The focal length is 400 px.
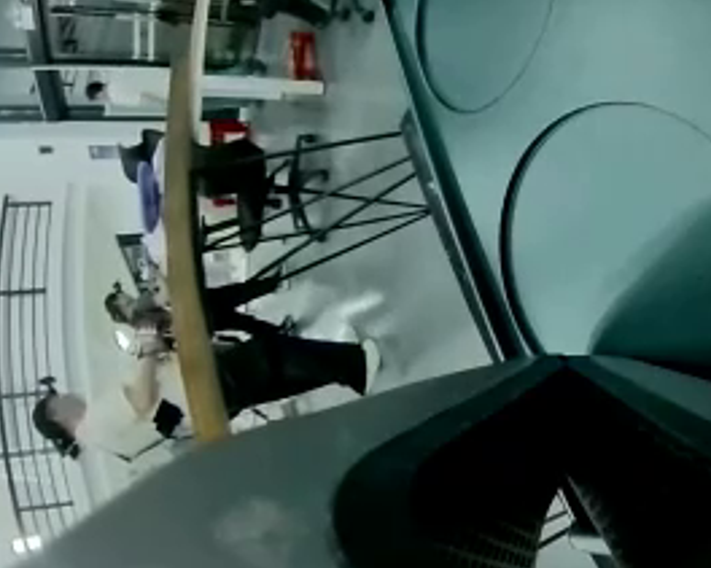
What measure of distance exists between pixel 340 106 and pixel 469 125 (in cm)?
217.2

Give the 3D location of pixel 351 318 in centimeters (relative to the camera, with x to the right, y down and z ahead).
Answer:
(-2.4, 19.7, 250.3)

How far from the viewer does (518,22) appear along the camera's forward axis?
0.10 meters

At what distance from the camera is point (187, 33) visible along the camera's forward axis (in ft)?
13.96

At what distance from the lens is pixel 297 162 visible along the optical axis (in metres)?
2.60

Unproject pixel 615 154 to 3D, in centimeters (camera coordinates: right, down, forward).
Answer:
(5.8, -2.8, 7.7)

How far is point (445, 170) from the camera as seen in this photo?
13.9cm

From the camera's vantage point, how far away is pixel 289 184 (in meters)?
2.62

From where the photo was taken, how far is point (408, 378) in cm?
199.4

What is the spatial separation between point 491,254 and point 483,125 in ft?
0.14

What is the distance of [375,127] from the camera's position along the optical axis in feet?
5.79

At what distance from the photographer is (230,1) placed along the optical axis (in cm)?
151.6

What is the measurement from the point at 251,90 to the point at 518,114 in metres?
2.51

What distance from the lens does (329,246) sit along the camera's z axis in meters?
2.55

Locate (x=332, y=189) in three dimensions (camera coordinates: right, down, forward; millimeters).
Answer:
(-140, -507, 2337)
